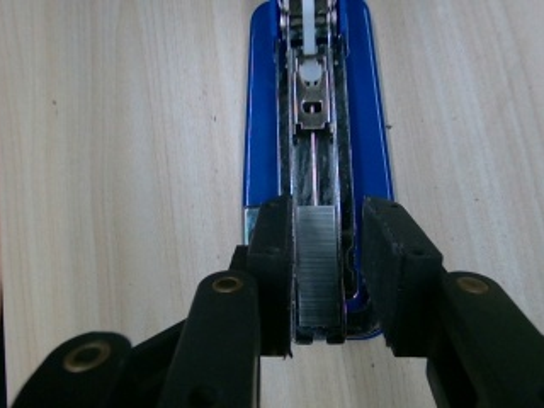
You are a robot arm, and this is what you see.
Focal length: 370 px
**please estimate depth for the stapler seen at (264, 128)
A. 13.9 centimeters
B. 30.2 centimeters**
A

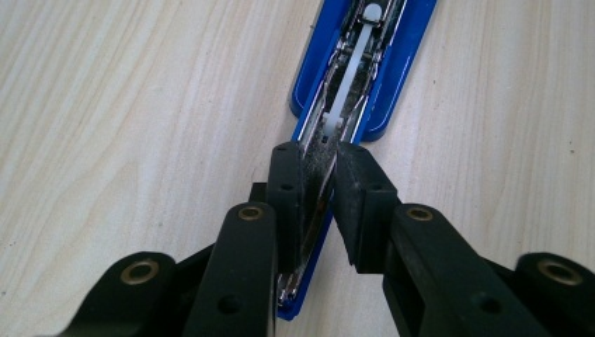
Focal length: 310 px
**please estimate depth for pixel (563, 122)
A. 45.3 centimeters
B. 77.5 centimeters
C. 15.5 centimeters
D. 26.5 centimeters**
C

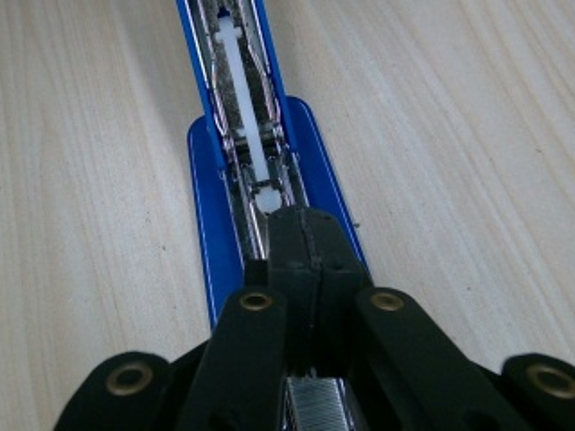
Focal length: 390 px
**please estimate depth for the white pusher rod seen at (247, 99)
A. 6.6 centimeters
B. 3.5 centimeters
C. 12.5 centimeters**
C

